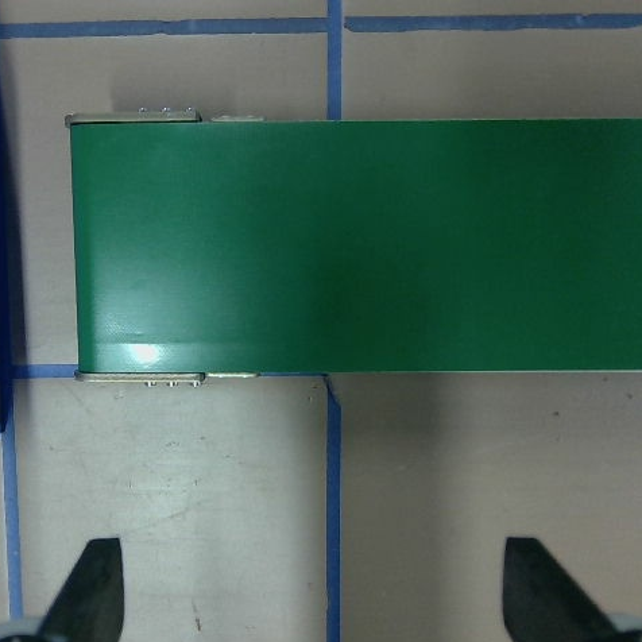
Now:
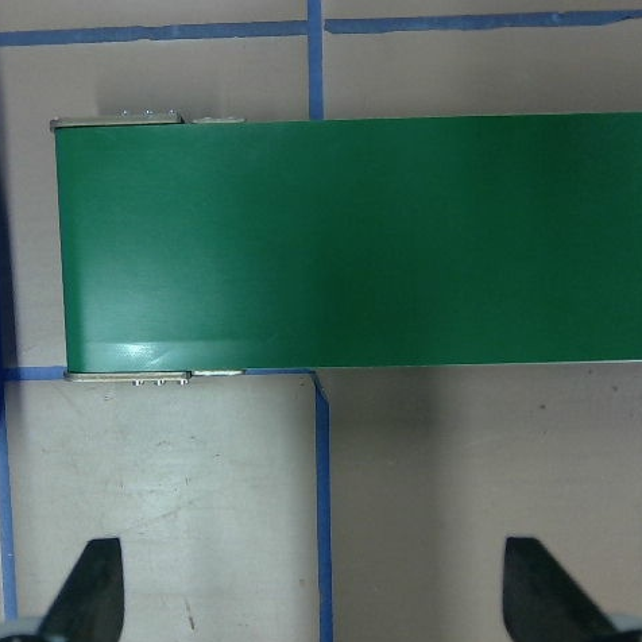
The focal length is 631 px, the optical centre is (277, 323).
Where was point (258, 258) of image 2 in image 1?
[274, 259]
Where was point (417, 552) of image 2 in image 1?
[426, 557]
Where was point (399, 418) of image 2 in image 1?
[412, 423]
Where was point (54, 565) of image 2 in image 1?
[60, 565]
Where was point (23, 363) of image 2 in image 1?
[32, 360]
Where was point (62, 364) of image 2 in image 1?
[73, 363]
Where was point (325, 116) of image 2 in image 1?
[343, 117]
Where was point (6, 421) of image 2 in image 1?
[14, 419]
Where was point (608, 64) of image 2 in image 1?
[631, 68]
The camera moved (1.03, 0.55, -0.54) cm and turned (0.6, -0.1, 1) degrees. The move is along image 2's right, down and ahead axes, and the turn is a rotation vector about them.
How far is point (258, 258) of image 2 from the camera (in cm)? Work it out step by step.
Match in image 1: (274, 259)
Lens distortion: small
With the camera's turn undone = (274, 259) rotated by (-0.6, 0.1, -1) degrees = (274, 266)
Shift in x = 274 - 258 = 16 px
Pixels from centre = 274 - 277 = -3 px
Depth = (focal length · move right - pixels from centre · move ahead) / shift = (631 · 1.03 - (-3) · (-0.54)) / 16 = (649.93 - 1.62) / 16 = 648.31 / 16 = 40.5 cm
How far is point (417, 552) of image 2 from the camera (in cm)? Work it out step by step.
Match in image 1: (426, 557)
Lens distortion: small
With the camera's turn undone = (426, 557) rotated by (-0.6, 0.1, -1) degrees = (432, 562)
Shift in x = 432 - 417 = 15 px
Pixels from centre = 432 - 277 = 155 px
Depth = (focal length · move right - pixels from centre · move ahead) / shift = (631 · 1.03 - 155 · (-0.54)) / 15 = (649.93 - (-83.7)) / 15 = 733.63 / 15 = 48.9 cm
